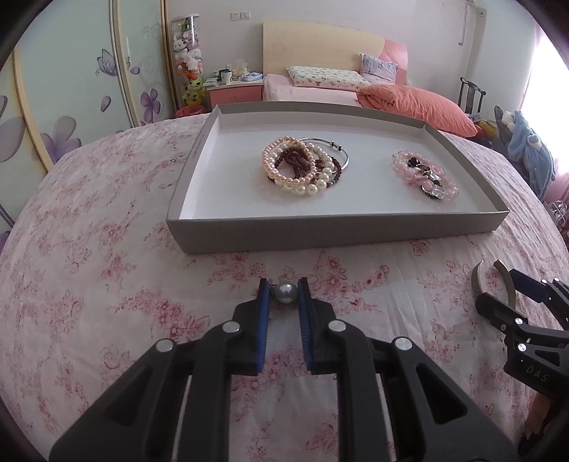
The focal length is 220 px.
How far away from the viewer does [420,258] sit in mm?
146

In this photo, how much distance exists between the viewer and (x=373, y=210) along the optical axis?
174mm

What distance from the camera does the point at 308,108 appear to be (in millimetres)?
258

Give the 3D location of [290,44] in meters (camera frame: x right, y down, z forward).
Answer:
(0.062, -1.658, 1.408)

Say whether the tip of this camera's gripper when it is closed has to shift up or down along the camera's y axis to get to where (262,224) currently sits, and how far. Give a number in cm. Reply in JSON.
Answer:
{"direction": "up", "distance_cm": 3.9}

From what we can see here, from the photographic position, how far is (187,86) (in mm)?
1479

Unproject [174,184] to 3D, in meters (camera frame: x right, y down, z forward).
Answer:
(-0.106, -0.046, 0.190)

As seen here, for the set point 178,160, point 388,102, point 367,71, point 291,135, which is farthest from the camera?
point 367,71

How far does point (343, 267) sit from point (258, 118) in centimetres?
22.1

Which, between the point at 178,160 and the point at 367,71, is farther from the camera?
the point at 367,71

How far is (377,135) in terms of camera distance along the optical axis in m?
0.269

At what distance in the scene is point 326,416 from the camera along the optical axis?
0.269 feet

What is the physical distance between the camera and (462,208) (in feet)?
0.607

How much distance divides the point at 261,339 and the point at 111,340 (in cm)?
11.2

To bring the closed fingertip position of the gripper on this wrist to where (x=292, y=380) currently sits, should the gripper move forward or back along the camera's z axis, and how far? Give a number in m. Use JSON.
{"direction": "back", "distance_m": 0.035}

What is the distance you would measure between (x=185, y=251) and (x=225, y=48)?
2144 mm

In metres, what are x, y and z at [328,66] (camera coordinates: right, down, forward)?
(0.416, -1.550, 1.588)

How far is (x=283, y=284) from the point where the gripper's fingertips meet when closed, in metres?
0.007

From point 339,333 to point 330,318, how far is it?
0.48 inches

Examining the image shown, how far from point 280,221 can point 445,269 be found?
139 millimetres

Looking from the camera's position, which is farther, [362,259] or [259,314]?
[362,259]

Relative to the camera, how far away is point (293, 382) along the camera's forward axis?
0.095m

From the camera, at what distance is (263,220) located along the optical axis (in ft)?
0.394

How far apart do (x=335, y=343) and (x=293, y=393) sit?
5.1 centimetres

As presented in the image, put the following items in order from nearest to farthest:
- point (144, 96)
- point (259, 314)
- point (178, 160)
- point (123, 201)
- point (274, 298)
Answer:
1. point (259, 314)
2. point (274, 298)
3. point (123, 201)
4. point (178, 160)
5. point (144, 96)

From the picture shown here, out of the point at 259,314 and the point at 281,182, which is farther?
the point at 281,182

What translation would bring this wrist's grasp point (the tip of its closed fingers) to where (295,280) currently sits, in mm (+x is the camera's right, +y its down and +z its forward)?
(8, -4, 4)
